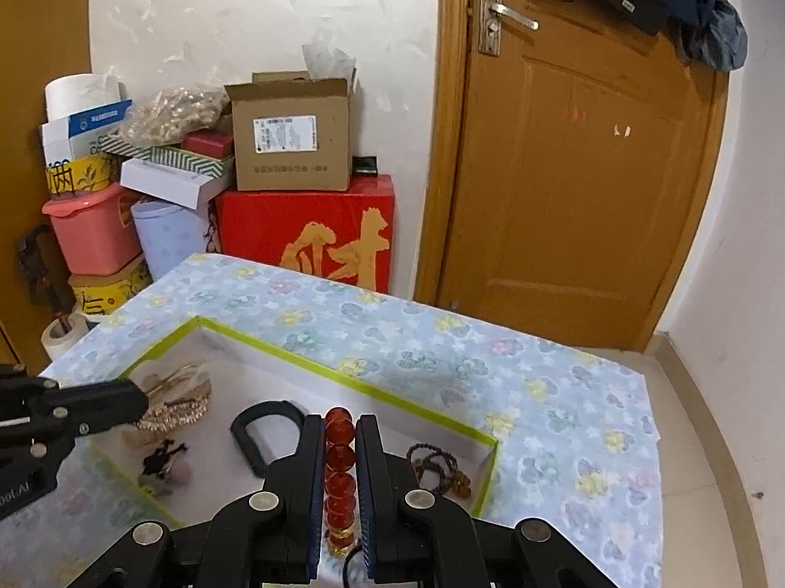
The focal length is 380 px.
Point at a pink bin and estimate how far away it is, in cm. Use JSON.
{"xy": [92, 227], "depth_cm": 70.4}
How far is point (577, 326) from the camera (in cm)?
104.2
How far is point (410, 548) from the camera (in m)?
0.066
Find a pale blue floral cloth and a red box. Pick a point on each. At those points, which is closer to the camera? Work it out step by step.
Pale blue floral cloth: pixel (568, 414), depth ≈ 27.9 cm
Red box: pixel (330, 235), depth ≈ 81.3 cm
Comparison: 27.9 < 81.3
Closer: pale blue floral cloth
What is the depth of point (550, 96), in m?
0.638
